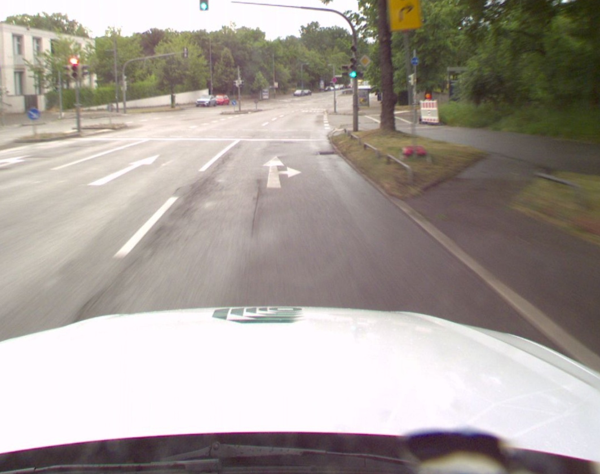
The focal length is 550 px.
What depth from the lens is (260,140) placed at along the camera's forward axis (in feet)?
62.6

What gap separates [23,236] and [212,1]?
58.1 feet

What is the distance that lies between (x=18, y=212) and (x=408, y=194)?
5568mm

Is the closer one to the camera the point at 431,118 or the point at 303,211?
the point at 303,211

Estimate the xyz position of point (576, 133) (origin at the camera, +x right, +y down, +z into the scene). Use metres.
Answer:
(7.23, -2.73, 14.95)

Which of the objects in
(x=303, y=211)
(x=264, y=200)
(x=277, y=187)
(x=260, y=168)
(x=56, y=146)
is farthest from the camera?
(x=56, y=146)

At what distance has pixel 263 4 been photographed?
69.9 ft

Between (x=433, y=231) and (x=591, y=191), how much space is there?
252 cm

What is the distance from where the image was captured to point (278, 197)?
8.65 meters

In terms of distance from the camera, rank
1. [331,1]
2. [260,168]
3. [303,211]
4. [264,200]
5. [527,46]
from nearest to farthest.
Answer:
[303,211], [264,200], [260,168], [331,1], [527,46]

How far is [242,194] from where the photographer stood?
29.3 ft

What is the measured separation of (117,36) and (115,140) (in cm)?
5051

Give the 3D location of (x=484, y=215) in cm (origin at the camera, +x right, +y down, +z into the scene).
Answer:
(224, -29, 710)

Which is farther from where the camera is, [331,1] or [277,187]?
[331,1]

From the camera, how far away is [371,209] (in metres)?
7.83

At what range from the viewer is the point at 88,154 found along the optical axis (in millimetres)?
14436

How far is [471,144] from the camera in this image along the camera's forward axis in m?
14.9

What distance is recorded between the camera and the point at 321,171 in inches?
459

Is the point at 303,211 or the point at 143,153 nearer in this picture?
the point at 303,211

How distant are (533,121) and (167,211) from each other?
13670 mm

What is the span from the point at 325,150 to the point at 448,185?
6628mm

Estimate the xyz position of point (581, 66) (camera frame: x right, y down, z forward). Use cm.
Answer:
(786, -471, 1547)

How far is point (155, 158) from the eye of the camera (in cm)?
1372
